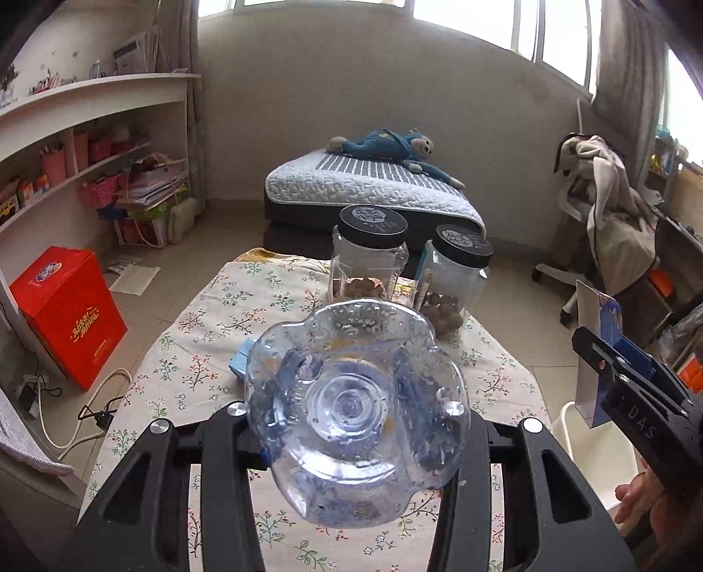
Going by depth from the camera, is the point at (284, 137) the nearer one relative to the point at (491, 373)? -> No.
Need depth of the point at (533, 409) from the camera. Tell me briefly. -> It's roughly 315 millimeters from the lens.
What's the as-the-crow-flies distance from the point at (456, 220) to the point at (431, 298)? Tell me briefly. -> That's roughly 303 millimeters.
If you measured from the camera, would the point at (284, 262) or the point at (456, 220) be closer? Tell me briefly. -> The nearer one is the point at (284, 262).
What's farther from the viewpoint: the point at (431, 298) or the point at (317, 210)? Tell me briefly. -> the point at (317, 210)
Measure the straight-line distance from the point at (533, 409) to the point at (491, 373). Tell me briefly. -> 96 millimeters or so.
